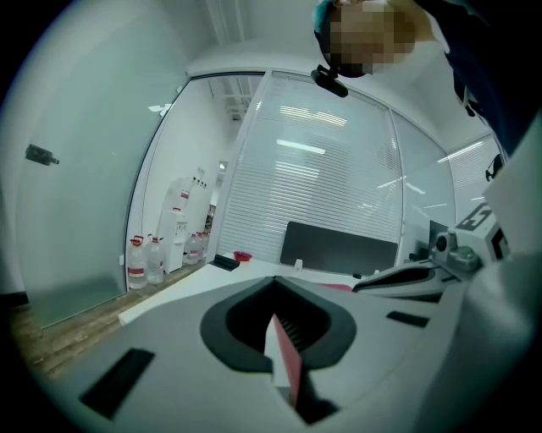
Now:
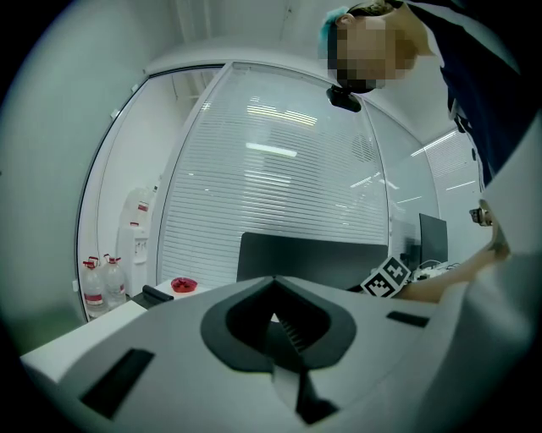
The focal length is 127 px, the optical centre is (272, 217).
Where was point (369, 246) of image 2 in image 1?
[381, 242]
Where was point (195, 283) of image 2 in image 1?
[250, 256]
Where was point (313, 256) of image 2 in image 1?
[337, 243]
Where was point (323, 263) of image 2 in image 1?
[343, 250]
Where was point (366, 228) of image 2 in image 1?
[380, 228]
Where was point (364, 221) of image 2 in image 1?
[379, 222]
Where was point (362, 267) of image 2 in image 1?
[373, 258]
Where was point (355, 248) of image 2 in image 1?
[369, 242]
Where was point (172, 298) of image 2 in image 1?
[237, 265]
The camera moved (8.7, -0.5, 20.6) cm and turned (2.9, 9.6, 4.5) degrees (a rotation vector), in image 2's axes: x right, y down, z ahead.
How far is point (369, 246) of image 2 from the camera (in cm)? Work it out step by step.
Same point in image 1: (381, 242)
Lens distortion: too large to triangulate
Estimated depth ≈ 57.0 cm
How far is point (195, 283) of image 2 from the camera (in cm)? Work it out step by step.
Same point in image 1: (250, 256)
Lens distortion: too large to triangulate
Estimated depth ≈ 42.2 cm
